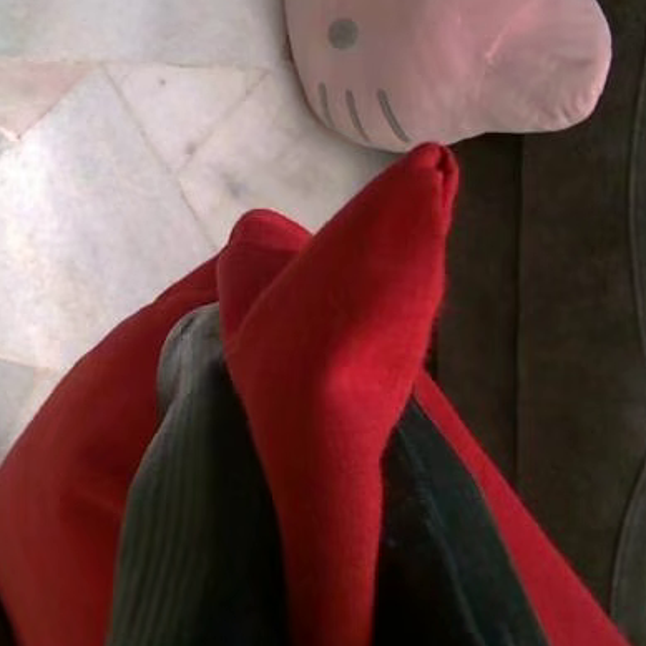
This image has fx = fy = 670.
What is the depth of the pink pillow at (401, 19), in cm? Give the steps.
Actual size ≈ 30.9 cm
Edge pixels: (288, 19), (603, 19)
Size in the image = 603 - 288 = 315 px
Depth = focal length × actual size / size in the image = 670 × 30.9 / 315 = 65.7 cm
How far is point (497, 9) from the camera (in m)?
0.588
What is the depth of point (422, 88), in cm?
65.0
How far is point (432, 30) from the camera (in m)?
0.617
